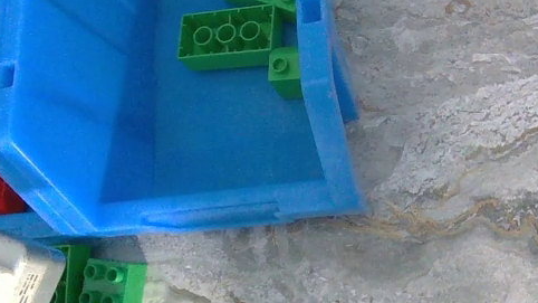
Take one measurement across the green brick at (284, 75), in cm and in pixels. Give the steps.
True size ≈ 3.1 cm
Endpoints: (282, 47), (286, 97)
Size in the image = √((286 − 282)² + (97 − 47)²) = 50 px
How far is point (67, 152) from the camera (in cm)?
21.8
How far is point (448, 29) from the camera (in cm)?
26.1
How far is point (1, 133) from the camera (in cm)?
18.9
